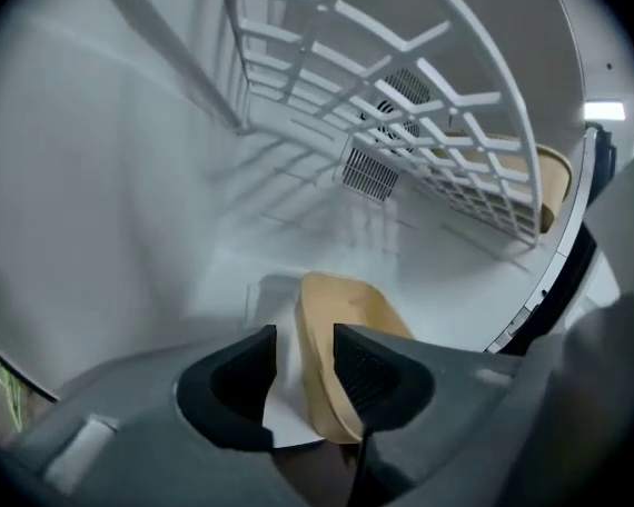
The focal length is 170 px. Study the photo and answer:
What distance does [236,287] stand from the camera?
0.18 metres

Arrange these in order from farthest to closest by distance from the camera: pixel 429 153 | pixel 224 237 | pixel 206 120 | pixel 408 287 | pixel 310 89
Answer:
pixel 408 287 > pixel 224 237 > pixel 310 89 > pixel 429 153 > pixel 206 120

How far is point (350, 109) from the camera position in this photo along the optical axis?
16.1 centimetres

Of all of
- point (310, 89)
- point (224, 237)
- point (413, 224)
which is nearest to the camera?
point (310, 89)

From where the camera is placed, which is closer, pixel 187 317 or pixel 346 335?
pixel 346 335

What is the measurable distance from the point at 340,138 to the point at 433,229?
0.789ft

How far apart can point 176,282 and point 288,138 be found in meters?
0.18

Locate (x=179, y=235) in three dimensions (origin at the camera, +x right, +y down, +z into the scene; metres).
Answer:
(-0.078, -0.010, 0.079)

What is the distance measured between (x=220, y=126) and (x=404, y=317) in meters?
0.35

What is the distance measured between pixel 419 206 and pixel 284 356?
12.02 inches

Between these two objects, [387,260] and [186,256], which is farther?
[387,260]

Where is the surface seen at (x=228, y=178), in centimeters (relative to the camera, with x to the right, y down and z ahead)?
(-9.9, -8.4, 16.3)

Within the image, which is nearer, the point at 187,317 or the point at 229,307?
the point at 187,317

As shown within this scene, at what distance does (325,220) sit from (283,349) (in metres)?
0.17

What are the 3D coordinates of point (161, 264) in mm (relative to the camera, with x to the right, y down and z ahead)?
(-75, 6, 63)

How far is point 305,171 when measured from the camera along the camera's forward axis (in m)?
0.19

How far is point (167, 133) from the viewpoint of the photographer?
0.04 meters

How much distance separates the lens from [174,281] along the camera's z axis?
0.271 ft

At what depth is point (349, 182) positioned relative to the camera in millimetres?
217

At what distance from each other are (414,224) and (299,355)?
28.1cm

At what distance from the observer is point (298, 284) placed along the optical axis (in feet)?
0.78

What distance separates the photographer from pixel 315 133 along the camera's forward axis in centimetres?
17.2

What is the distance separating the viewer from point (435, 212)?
276mm
